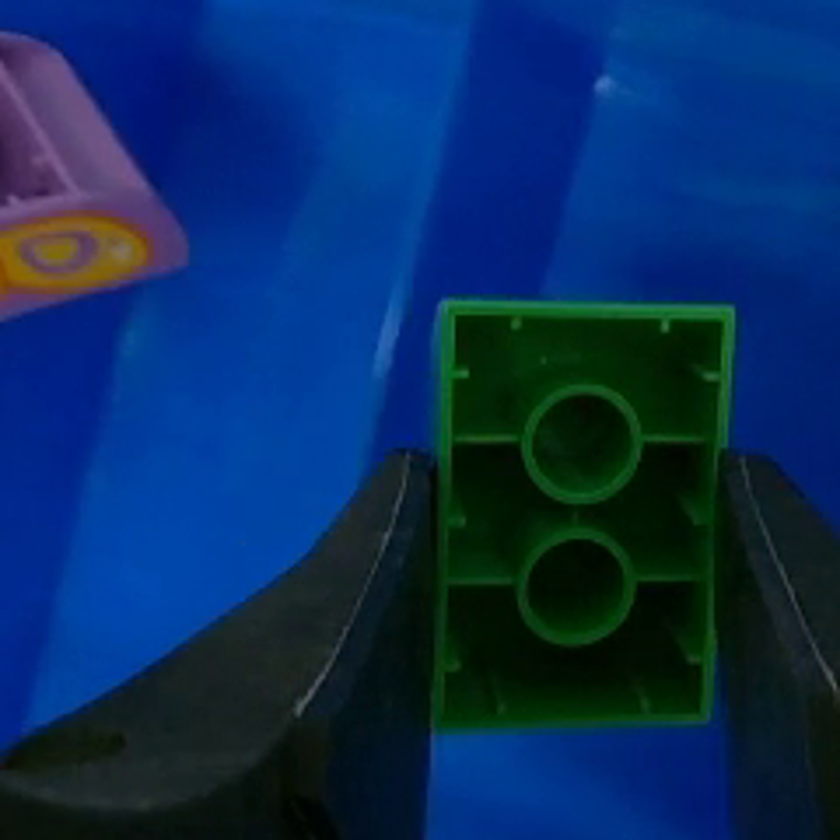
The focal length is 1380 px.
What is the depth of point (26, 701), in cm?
25.4
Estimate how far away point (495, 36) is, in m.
0.204
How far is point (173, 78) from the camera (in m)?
0.254
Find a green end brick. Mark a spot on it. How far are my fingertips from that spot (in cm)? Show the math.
Where the fingertips would meet: at (580, 483), depth ≈ 14.9 cm
Green end brick: at (586, 414), depth ≈ 15.2 cm
Forward = object depth - fingertip depth = 15.2 - 14.9 = 0.3 cm
Right of the fingertips ≈ 0.1 cm
Down from the fingertips ≈ -0.7 cm
Distance = sqrt(forward^2 + right^2 + down^2) = sqrt(0.3^2 + 0.1^2 + (-0.7)^2) = 0.8 cm
